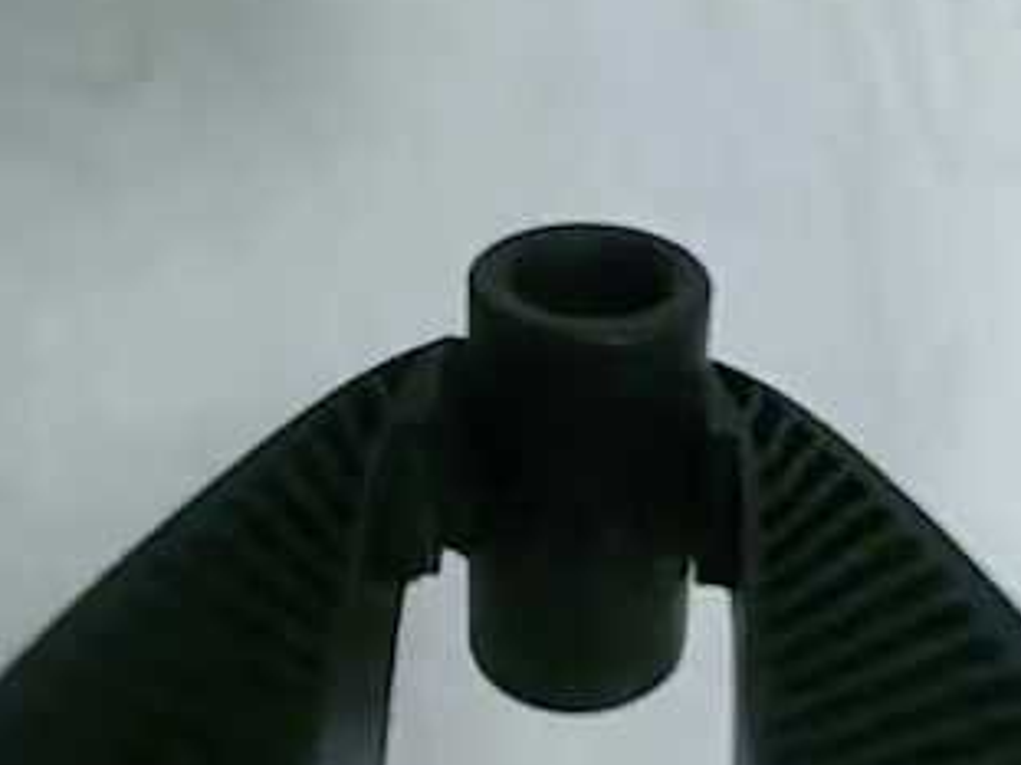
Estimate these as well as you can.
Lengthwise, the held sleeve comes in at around 4 centimeters.
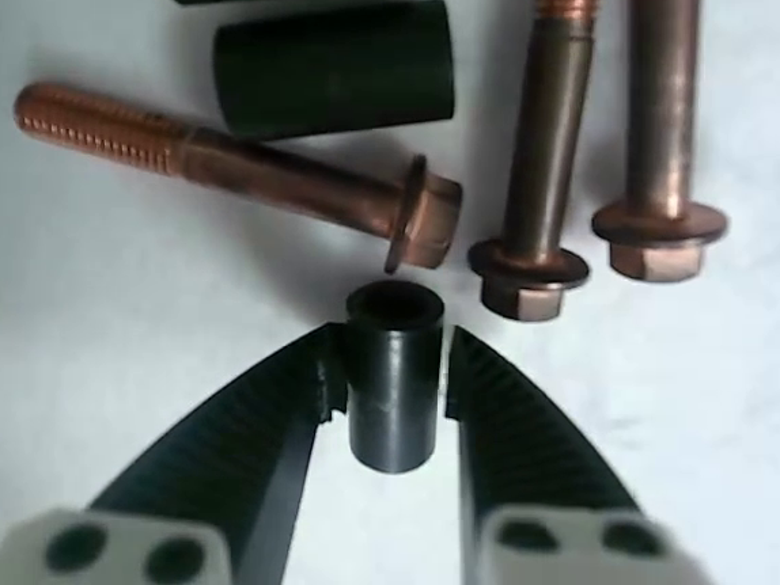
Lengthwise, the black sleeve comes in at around 4 centimeters.
